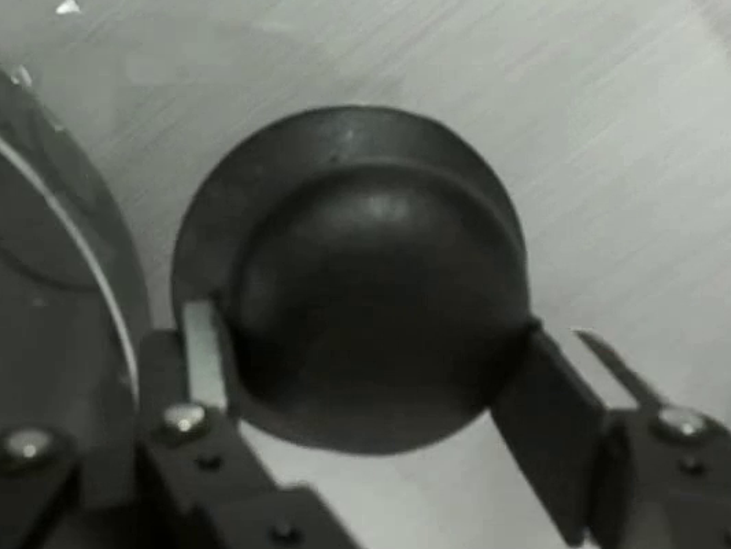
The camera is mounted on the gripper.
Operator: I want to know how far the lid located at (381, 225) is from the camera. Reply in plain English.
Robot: From the viewpoint of this photo, the lid located at (381, 225) is 152mm away.
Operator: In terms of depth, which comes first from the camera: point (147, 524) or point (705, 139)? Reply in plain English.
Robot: Comparing point (147, 524) with point (705, 139), the nearer to the camera is point (147, 524).
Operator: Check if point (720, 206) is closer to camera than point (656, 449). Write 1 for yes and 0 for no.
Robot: 0
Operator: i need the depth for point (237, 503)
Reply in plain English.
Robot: The range from the camera to point (237, 503) is 103mm.
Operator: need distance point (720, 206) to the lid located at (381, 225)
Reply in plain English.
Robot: The estimated distance from the lid located at (381, 225) to point (720, 206) is 280mm.
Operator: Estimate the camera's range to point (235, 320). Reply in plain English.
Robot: Point (235, 320) lies at roughly 156mm from the camera.
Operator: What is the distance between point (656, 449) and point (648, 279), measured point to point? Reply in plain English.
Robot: Straight-line distance, point (656, 449) to point (648, 279): 287mm.
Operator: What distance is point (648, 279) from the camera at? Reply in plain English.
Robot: The scene depth at point (648, 279) is 408mm.
